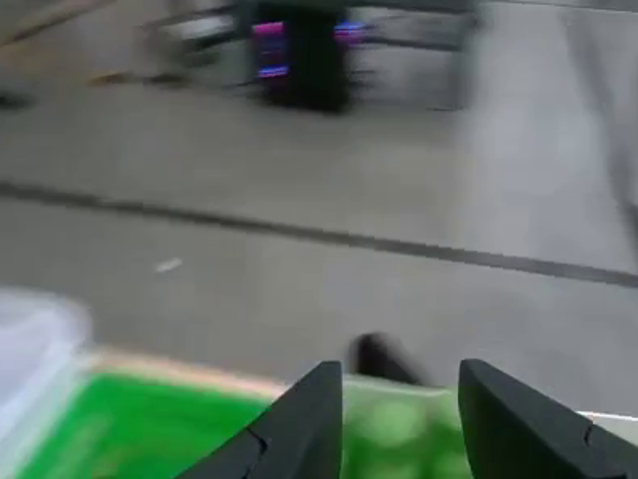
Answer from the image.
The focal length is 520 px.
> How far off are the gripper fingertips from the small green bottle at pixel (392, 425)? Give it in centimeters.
9.3 centimeters
